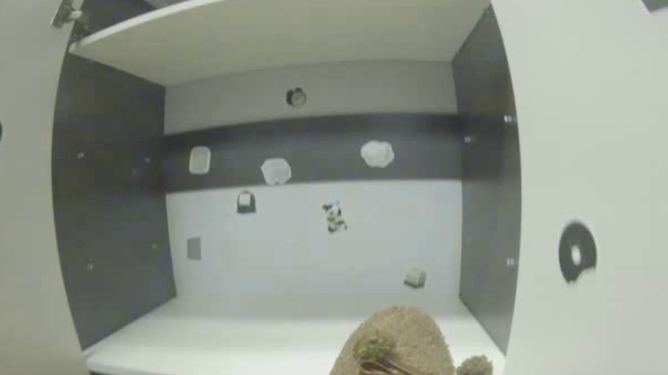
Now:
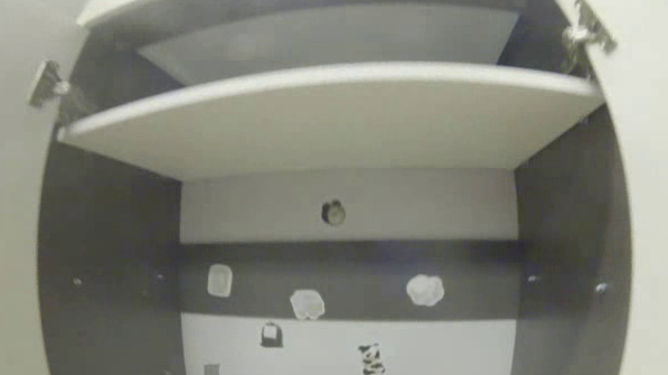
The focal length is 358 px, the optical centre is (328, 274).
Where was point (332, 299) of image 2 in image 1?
[297, 166]
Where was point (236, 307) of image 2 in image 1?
[214, 181]
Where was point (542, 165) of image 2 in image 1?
[466, 55]
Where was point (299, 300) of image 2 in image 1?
[268, 168]
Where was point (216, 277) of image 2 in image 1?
[196, 157]
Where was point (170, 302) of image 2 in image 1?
[156, 186]
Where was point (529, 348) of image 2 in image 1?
[475, 208]
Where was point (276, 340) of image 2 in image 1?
[250, 206]
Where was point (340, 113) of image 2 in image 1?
[292, 11]
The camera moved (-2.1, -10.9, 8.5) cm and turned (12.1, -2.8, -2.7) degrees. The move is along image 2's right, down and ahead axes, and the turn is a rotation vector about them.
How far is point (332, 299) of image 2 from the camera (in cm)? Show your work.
In image 1: (297, 166)
Lens distortion: too large to triangulate
Estimated depth ≈ 47.9 cm
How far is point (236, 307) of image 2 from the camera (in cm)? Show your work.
In image 1: (214, 181)
Lens distortion: too large to triangulate
Estimated depth ≈ 50.1 cm
